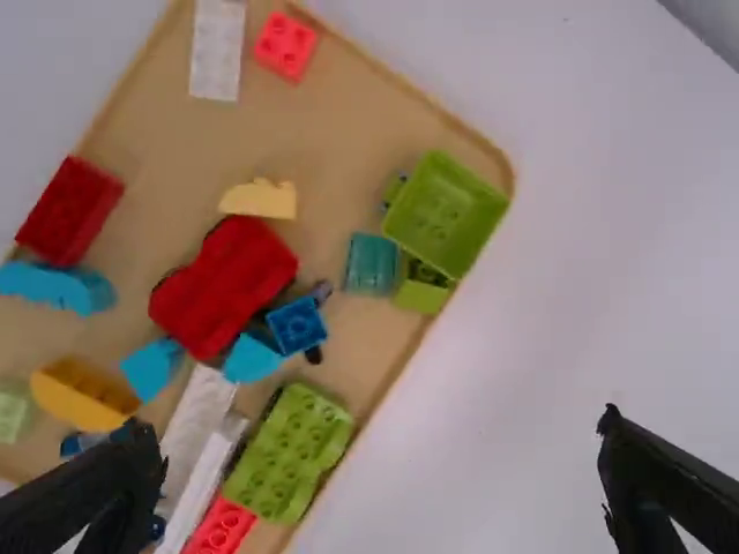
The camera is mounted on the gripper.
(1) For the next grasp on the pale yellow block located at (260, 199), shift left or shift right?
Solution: Confirmed: left.
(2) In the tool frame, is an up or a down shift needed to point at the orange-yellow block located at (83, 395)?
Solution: It's down.
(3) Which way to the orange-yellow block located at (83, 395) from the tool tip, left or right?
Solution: That's left.
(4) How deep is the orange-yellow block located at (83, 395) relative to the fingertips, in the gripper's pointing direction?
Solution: Approximately 15.3 centimeters.
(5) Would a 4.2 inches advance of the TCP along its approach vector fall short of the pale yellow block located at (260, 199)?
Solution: Yep
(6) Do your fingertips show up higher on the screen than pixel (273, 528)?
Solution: Yep.
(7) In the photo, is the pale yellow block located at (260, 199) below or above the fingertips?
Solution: In the photo, the pale yellow block located at (260, 199) is above the fingertips.
